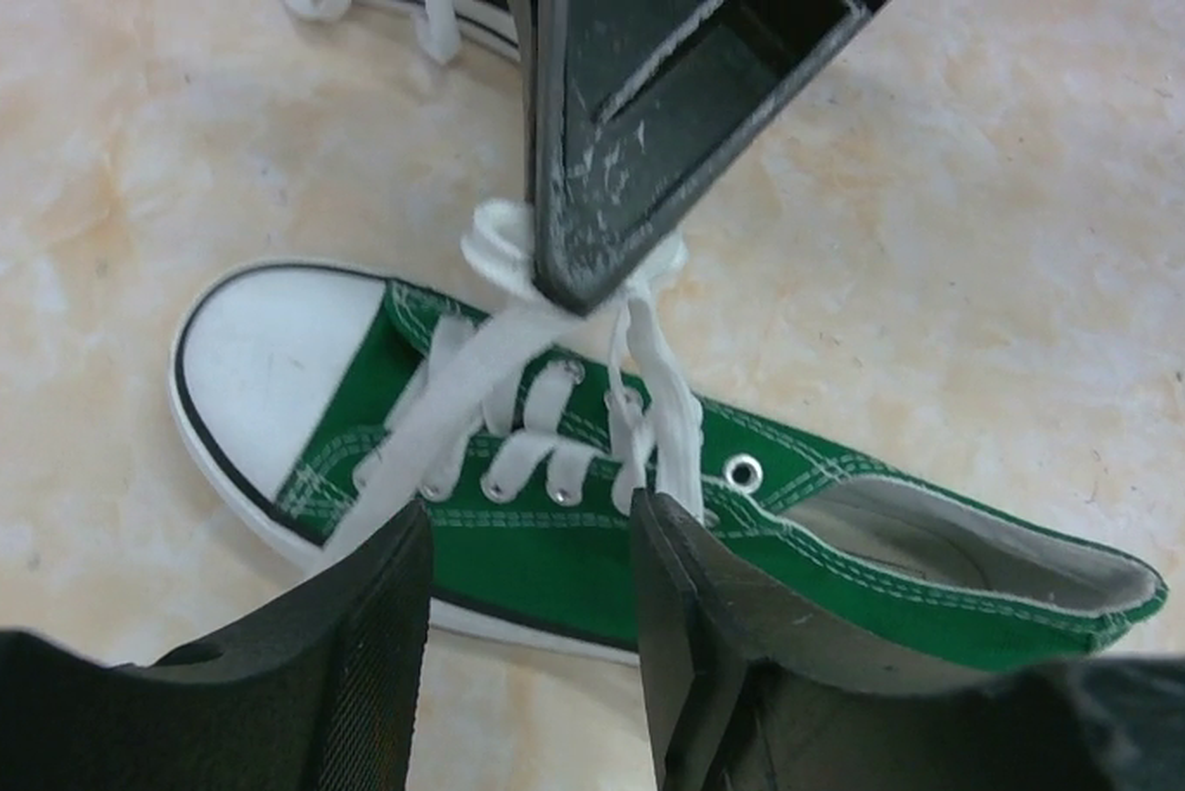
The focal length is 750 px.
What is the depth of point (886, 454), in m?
0.256
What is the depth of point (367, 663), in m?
0.087
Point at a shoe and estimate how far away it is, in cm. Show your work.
Location: (367, 397)
Opposite edges: (173, 350), (1122, 553)
Span in pixels = sqrt((1122 - 173)^2 + (553 - 350)^2) = 970 px
Actual span: about 24.6 cm
Depth = focal length * actual span / span in pixels = 750 * 24.6 / 970 = 19.0 cm
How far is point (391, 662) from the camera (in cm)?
10.1
